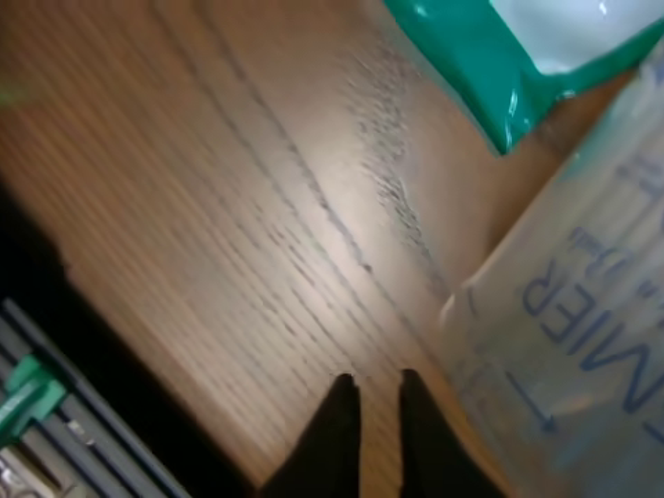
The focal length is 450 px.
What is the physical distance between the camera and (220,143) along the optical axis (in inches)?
5.98

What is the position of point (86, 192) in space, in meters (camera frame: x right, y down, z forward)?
(-0.096, -0.022, 0.183)

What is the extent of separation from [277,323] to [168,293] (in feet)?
0.159

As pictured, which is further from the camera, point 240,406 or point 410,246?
point 240,406

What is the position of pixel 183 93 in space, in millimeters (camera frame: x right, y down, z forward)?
(-48, -51, 151)

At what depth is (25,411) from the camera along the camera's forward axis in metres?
0.204

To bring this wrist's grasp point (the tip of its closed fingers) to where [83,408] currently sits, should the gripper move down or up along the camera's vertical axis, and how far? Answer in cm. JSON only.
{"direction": "down", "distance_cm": 3.3}

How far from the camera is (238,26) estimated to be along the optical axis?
0.136 metres

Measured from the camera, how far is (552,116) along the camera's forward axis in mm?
111

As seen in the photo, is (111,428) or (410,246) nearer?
(410,246)

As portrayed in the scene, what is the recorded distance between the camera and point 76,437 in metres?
0.208

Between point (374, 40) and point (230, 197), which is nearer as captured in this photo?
point (374, 40)

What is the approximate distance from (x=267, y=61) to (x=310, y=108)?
0.019 m

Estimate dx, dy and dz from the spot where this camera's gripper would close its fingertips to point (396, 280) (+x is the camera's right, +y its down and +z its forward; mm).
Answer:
(13, -24, 48)

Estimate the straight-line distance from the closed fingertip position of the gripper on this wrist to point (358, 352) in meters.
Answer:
0.063

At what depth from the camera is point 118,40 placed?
15.5 cm

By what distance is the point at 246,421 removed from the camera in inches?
7.49

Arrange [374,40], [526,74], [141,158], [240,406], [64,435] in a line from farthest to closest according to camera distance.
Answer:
[64,435] → [240,406] → [141,158] → [374,40] → [526,74]

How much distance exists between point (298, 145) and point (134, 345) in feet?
0.396

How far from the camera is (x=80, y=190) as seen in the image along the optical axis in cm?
18.4

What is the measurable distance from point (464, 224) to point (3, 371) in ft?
0.697

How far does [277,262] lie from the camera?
159 mm

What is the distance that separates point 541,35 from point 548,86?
0.011 meters

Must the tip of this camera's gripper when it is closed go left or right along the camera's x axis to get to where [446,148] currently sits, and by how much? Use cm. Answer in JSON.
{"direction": "right", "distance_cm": 2.4}

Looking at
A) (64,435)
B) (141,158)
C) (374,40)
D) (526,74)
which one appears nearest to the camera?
(526,74)

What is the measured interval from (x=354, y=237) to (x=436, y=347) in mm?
45

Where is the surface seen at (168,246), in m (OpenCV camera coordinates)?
(-0.062, -0.001, 0.176)
